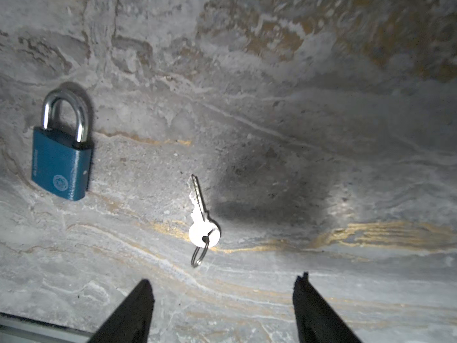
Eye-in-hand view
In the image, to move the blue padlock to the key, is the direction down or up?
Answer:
Down
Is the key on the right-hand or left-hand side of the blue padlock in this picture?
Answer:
Right
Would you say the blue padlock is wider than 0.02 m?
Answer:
Yes
